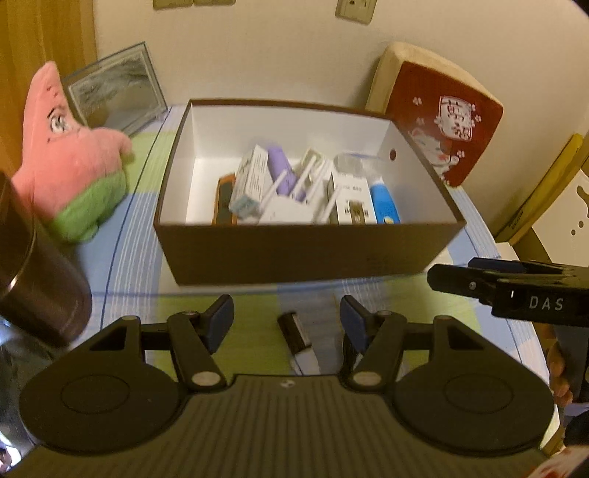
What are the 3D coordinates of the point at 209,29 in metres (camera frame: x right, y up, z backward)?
(-0.158, 0.419, -0.431)

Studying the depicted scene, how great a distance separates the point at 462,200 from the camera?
0.499 metres

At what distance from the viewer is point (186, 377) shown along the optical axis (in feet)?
0.197

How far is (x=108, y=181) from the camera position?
29.8 cm

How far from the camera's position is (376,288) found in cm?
34.9

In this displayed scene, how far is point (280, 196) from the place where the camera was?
1.140 ft

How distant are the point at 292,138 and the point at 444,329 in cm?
41.3

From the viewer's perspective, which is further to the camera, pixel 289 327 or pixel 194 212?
pixel 194 212

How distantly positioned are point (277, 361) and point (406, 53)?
1.753ft

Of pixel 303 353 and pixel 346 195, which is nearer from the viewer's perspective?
pixel 303 353

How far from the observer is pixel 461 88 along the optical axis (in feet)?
1.169

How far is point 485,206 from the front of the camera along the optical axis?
1.127 metres

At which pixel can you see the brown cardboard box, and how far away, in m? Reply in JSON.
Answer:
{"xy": [306, 253], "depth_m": 0.277}

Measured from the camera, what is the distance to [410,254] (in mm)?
313

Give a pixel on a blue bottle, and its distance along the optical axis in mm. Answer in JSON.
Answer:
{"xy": [385, 202], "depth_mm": 423}

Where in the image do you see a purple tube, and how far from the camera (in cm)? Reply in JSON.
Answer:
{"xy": [280, 168], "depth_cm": 41.7}

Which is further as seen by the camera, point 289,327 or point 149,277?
point 149,277

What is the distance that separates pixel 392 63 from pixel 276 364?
0.519 m

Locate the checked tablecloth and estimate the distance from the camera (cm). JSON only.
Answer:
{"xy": [125, 257], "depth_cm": 31.6}

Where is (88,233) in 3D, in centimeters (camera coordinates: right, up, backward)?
(-27.6, 0.0, -30.9)

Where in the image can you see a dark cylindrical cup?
(35, 272)

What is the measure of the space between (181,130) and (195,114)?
7.7 cm
